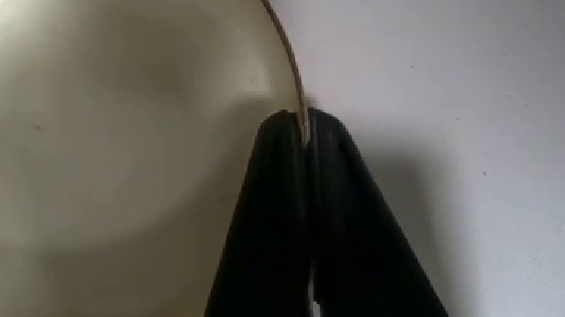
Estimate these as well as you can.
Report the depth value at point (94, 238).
Approx. 168 mm

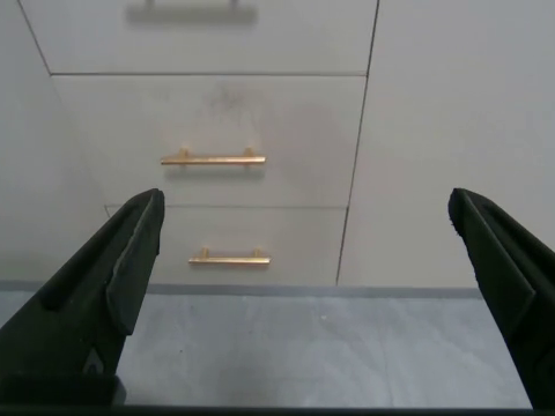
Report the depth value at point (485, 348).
Approx. 738 mm

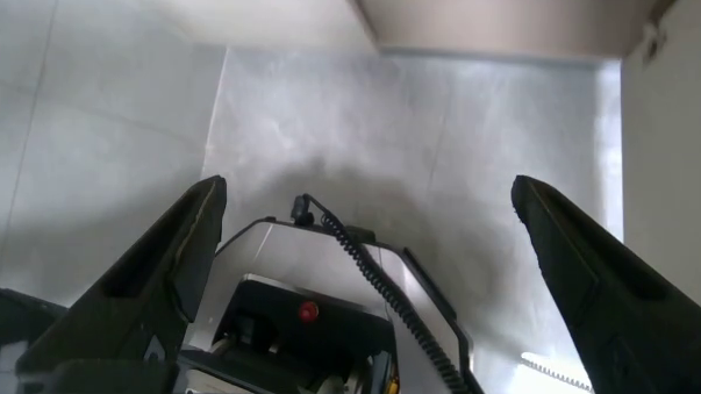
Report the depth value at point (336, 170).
Approx. 847 mm

